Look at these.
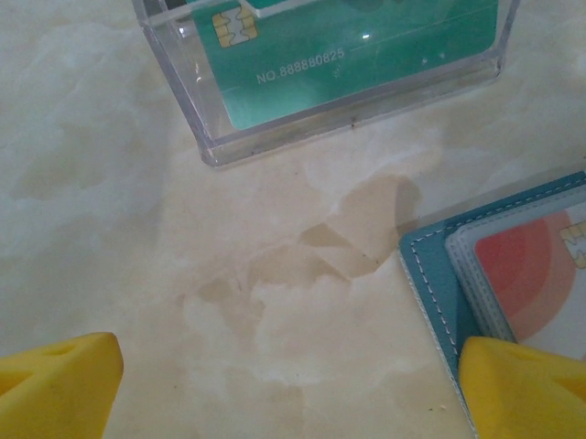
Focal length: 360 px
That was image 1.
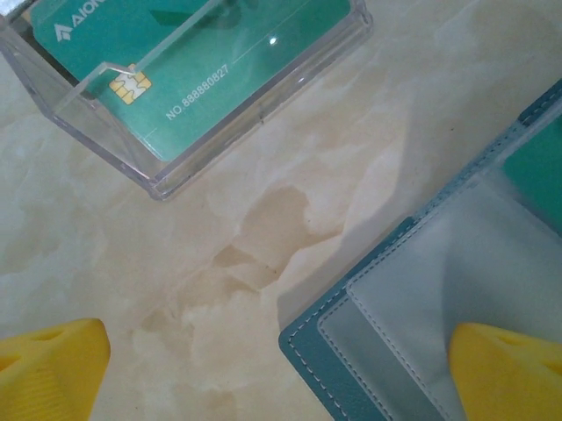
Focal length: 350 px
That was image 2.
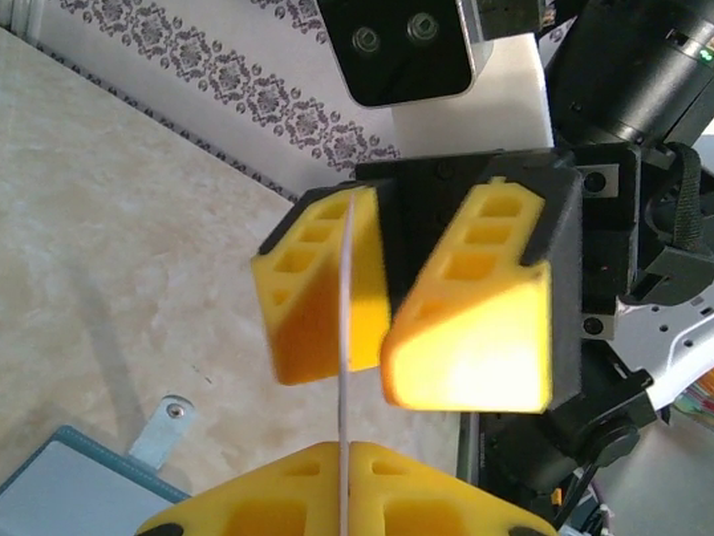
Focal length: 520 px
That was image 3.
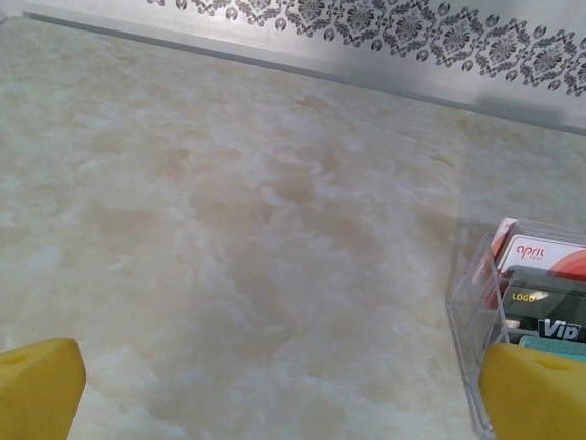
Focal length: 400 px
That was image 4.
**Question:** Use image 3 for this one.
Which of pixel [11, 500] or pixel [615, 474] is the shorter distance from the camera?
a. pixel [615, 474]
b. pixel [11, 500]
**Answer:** b

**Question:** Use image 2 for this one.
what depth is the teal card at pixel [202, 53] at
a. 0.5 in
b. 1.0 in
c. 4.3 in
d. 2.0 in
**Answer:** c

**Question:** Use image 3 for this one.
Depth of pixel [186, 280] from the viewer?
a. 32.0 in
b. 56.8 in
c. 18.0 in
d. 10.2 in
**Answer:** c

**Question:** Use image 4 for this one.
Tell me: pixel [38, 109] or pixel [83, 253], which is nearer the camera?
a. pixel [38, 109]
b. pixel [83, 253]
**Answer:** b

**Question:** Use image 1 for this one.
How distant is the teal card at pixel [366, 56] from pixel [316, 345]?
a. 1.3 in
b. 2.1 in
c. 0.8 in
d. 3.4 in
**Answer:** d

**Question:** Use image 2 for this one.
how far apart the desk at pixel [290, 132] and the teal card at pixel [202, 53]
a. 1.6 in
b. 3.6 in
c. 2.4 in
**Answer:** a

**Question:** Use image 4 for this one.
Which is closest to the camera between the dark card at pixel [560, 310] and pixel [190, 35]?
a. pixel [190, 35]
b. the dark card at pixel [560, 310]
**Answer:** b

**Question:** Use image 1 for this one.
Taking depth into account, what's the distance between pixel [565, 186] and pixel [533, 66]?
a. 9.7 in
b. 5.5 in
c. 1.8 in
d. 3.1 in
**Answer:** c

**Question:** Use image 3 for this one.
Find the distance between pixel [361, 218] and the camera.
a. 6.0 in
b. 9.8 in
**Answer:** a

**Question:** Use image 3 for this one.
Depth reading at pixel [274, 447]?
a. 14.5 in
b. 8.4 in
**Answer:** a

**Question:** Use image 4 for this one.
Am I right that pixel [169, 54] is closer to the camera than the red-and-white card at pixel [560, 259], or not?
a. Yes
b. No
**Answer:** b

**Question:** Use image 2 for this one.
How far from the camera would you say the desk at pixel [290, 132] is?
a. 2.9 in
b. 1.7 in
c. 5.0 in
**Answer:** c

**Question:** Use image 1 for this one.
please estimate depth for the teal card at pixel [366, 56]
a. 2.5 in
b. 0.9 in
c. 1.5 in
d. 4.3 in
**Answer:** d

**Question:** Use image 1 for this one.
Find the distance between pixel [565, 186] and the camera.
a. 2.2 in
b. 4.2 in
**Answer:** b

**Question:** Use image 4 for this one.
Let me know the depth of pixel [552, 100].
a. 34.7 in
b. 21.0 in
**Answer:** b

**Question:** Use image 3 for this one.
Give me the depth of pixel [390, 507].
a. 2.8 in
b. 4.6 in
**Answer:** a

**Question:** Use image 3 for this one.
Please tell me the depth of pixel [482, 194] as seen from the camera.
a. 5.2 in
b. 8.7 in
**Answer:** a

